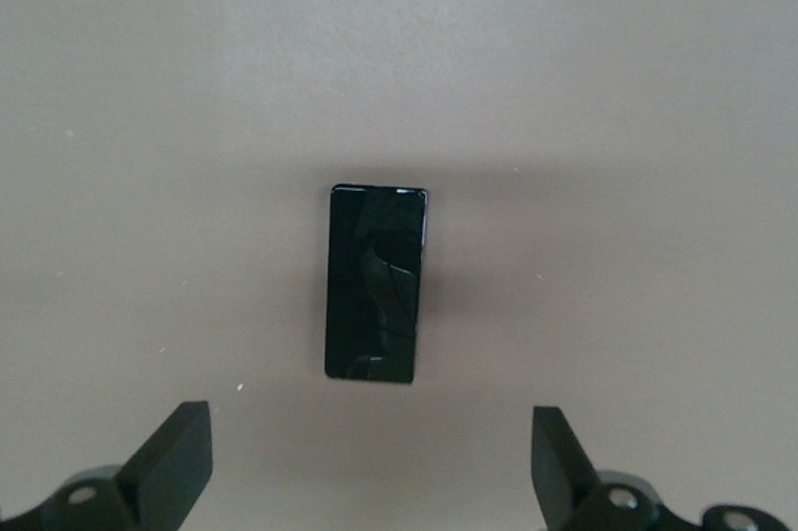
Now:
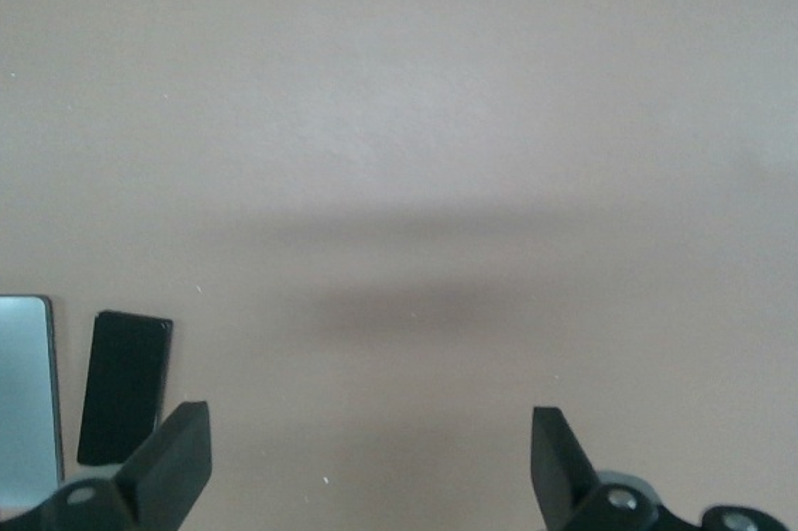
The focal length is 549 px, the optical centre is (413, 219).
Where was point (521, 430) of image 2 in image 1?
[483, 338]
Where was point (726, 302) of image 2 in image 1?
[766, 190]
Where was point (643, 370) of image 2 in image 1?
[646, 272]
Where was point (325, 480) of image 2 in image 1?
[235, 384]
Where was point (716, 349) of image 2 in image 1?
[745, 251]
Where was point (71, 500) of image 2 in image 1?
on the gripper
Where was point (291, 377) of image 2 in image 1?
[190, 255]
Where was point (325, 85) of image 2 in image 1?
out of view
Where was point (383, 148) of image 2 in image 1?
out of view
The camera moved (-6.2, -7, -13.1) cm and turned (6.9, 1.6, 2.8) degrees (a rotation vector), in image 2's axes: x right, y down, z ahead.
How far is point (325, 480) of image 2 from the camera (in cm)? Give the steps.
Match in image 1: (235, 384)
Lens distortion: small
Without the rotation = (235, 384) rotated by (-6.9, -1.6, -2.8) degrees = (220, 471)
Shift in x = 220 - 325 = -105 px
Pixels from centre = 220 - 413 = -193 px
Depth = (focal length * move right - pixels from centre * move ahead) / shift = (549 * (-6.2) - (-193) * (-13.1)) / (-105) = (-3403.8 - 2528.3) / (-105) = -5932.1 / (-105) = 56.5 cm
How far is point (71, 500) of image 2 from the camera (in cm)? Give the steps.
Match in image 1: it moves with the camera, so can't triangulate
Depth by eye ≈ 10.3 cm
